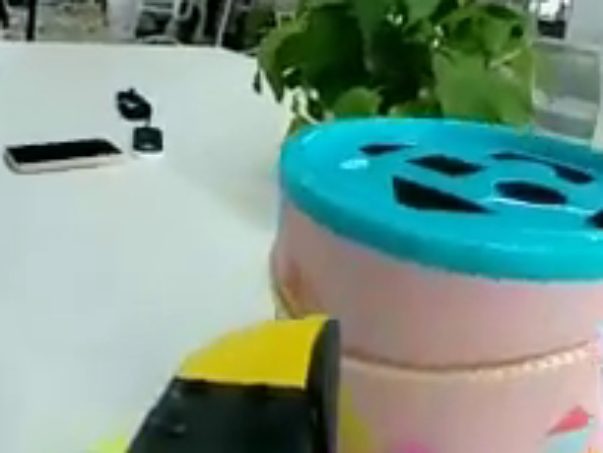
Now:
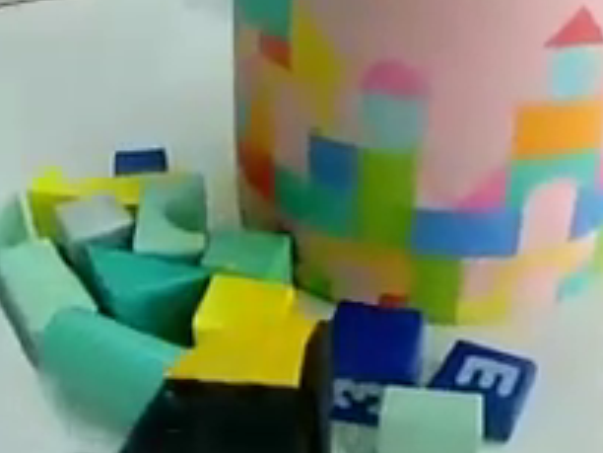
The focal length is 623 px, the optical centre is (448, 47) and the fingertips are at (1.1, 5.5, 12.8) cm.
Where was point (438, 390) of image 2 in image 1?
out of view
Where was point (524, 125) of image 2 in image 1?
out of view
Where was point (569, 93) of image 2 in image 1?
out of view
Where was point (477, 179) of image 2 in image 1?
out of view
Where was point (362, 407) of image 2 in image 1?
out of view
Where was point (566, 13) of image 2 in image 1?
[562, 412]
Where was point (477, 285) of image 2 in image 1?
out of view
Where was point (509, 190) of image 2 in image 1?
out of view
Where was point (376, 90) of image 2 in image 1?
out of view
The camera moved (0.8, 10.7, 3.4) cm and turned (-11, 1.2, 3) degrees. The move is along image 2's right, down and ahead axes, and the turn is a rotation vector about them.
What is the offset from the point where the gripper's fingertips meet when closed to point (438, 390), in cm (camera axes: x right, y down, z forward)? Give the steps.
Same point in image 1: out of view, so can't triangulate
Depth by eye ≈ 17.1 cm
Right of the camera ≈ -0.3 cm
Down from the camera ≈ 10.5 cm
Offset = (right, down, depth) - fingertips = (-0.3, 10.5, 17.1) - (1.1, 5.5, 12.8) = (-1.4, 5.0, 4.3) cm
Would the fingertips close on that exact spot? no
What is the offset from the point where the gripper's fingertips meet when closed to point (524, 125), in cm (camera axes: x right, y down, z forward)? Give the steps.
Same point in image 1: out of view, so can't triangulate
Depth by eye ≈ 20.6 cm
Right of the camera = (x - centre x) · depth / focal length = (524 - 448) · 20.6 / 623 = 2.5 cm
Down from the camera = (y - centre y) · depth / focal length = (125 - 47) · 20.6 / 623 = 2.6 cm
Offset = (right, down, depth) - fingertips = (2.5, 2.6, 20.6) - (1.1, 5.5, 12.8) = (1.4, -2.9, 7.8) cm
Would the fingertips close on that exact spot? no
